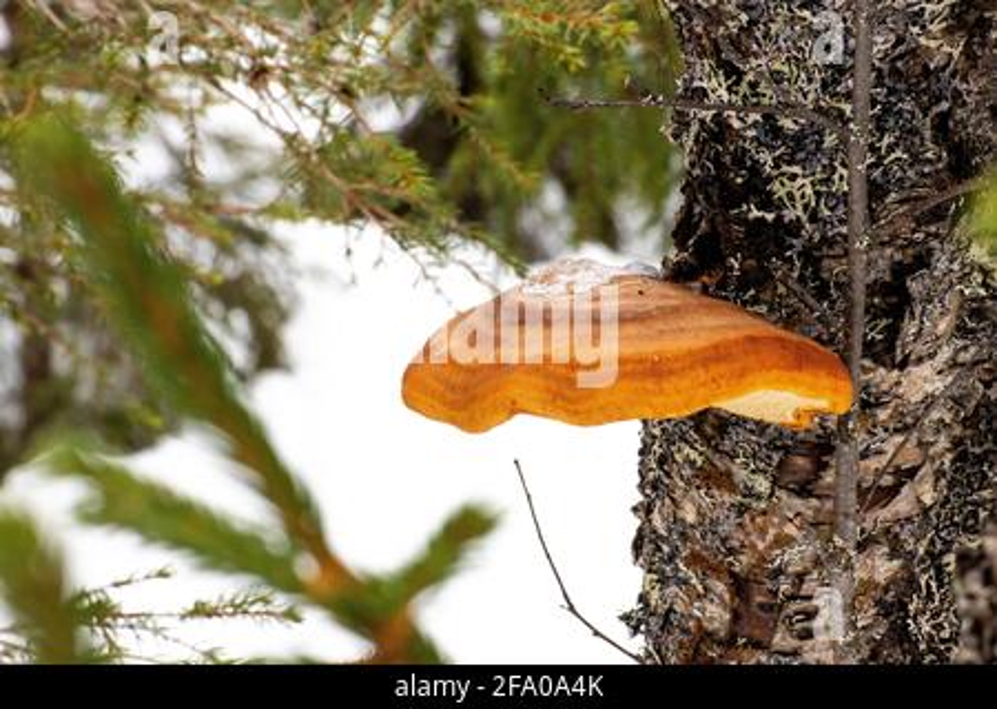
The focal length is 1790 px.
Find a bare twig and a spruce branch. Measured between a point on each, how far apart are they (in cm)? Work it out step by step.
Bare twig: at (703, 107), depth ≈ 71.3 cm
Spruce branch: at (209, 404), depth ≈ 49.7 cm
Offset across the image ≈ 19.6 cm
Depth offset = 71.3 - 49.7 = 21.6 cm
Total distance = √(offset across the image² + depth offset²) = √(19.6² + 21.6²) = 29.2 cm
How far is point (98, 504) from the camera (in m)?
0.515
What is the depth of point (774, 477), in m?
0.809
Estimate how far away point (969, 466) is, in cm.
83.7
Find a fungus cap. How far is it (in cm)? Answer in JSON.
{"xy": [619, 357], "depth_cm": 70.5}
